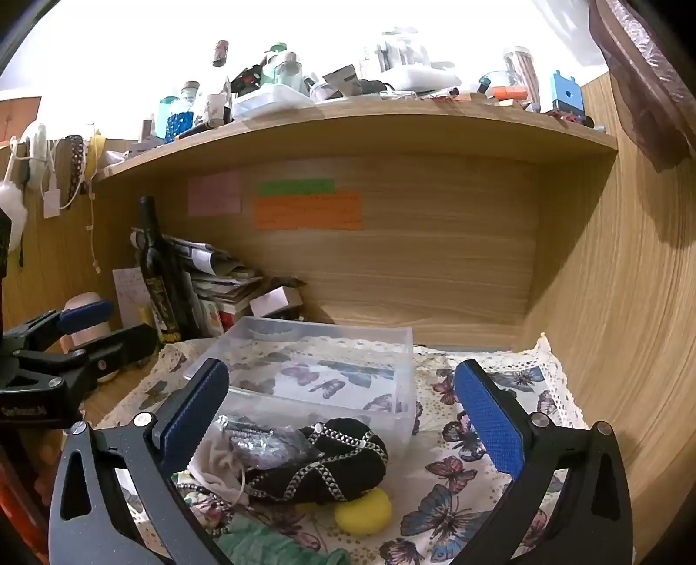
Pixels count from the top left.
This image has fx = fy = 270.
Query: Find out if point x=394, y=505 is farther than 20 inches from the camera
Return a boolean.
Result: false
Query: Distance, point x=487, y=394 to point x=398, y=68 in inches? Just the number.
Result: 11.7
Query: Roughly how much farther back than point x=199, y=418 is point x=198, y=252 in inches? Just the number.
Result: 12.5
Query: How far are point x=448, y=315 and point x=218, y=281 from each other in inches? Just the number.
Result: 16.2
